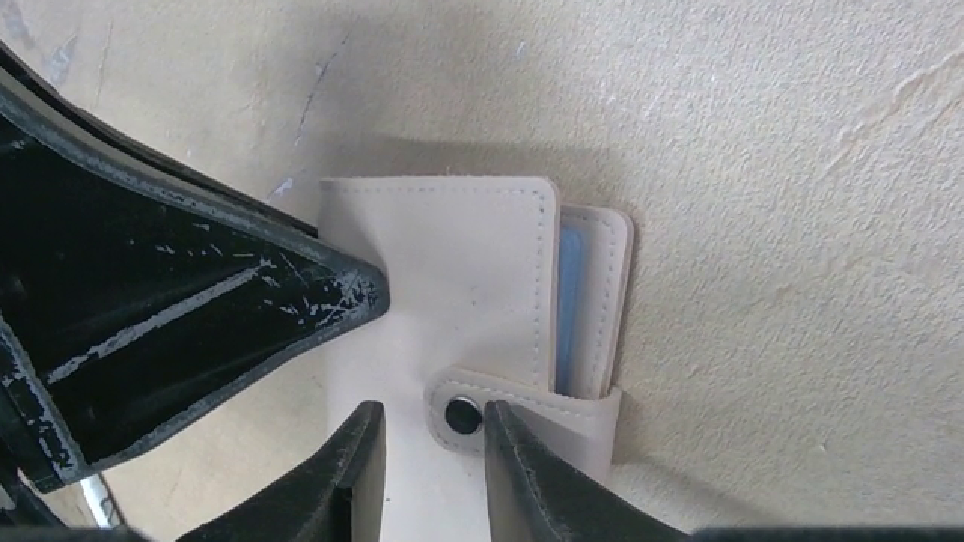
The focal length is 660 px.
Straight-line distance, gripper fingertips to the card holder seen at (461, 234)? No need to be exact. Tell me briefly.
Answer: Roughly 4 cm.
